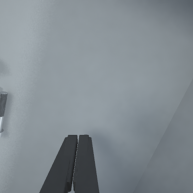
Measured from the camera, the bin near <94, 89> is 13cm away.
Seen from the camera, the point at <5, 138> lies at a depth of 13cm.
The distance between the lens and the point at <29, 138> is 13cm.
